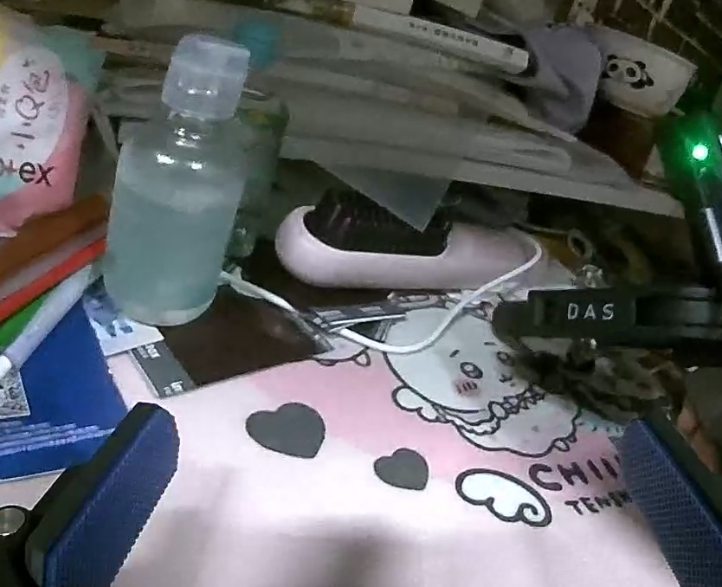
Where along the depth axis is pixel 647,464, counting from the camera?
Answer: About 9.4 cm.
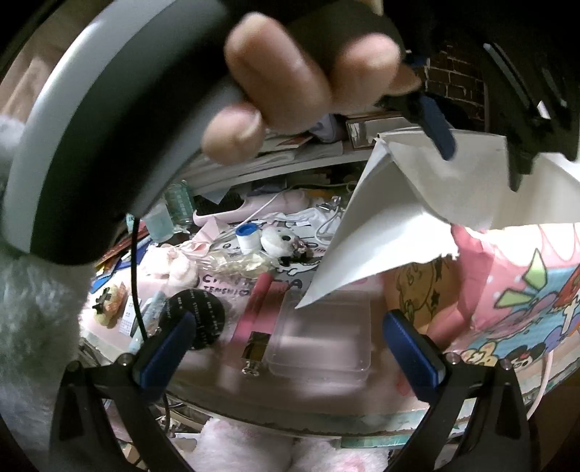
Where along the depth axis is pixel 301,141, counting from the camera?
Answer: About 34.2 cm.
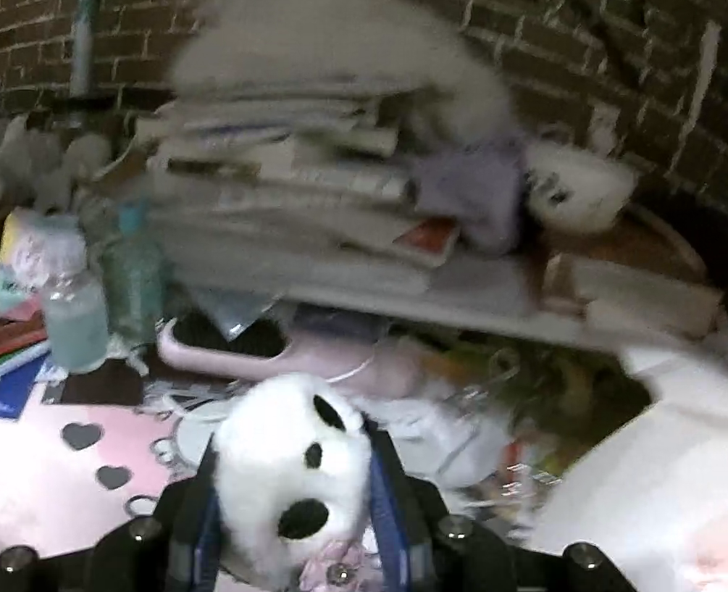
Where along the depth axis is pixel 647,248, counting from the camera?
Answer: About 33.1 cm.
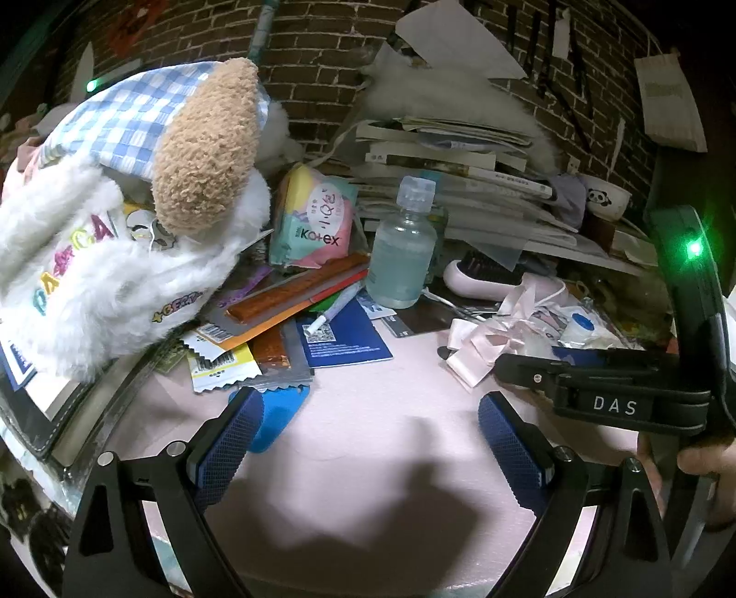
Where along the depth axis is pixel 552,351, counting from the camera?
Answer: About 18.2 cm.
